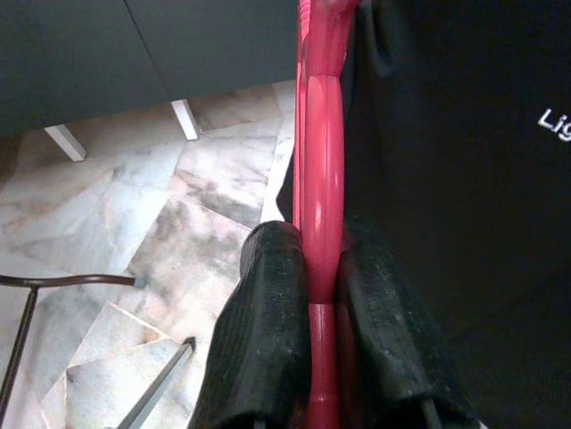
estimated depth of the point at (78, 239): 103 centimeters.
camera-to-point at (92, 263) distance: 97 centimeters.
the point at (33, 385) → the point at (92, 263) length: 30 centimeters.
